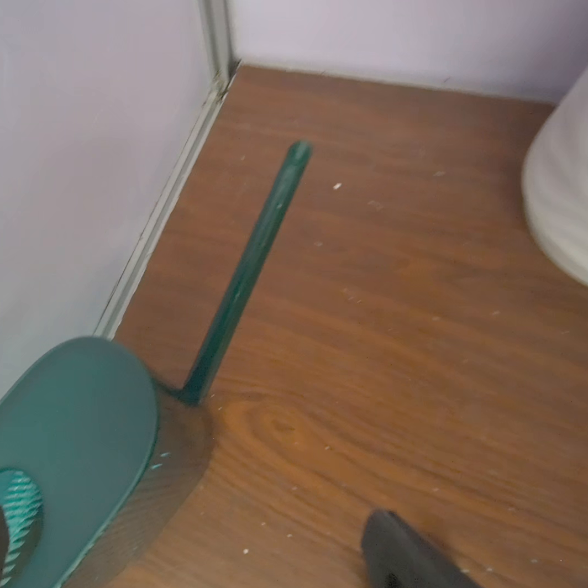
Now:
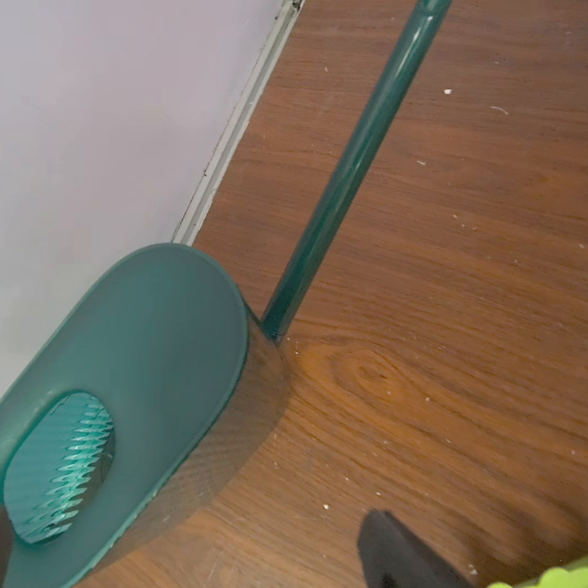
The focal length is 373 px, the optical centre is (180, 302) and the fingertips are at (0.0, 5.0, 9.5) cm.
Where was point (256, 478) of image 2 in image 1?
[185, 528]
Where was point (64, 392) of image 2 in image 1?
out of view
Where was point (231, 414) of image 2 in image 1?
[155, 477]
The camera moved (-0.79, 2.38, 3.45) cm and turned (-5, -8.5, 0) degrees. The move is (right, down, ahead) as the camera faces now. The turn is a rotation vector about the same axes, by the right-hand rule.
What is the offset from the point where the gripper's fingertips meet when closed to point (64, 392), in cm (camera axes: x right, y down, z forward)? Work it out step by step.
Match in image 1: out of view, so can't triangulate
Estimated depth ≈ 16.7 cm
Right of the camera ≈ -5.2 cm
Down from the camera ≈ 3.8 cm
From the fingertips = (right, down, depth) − fingertips = (-5.2, 3.8, 16.7) − (0.0, 5.0, 9.5) = (-5.2, -1.2, 7.2) cm
Between the fingers? no
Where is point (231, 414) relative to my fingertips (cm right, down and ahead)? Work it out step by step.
Match in image 1: (155, 477)
Lens distortion: small, but non-square pixels can throw off triangulation
Estimated depth ≈ 14.6 cm
Right of the camera ≈ 2.0 cm
Down from the camera ≈ 4.1 cm
From the fingertips = (right, down, depth) − fingertips = (2.0, 4.1, 14.6) − (0.0, 5.0, 9.5) = (2.0, -0.9, 5.1) cm
Between the fingers? no
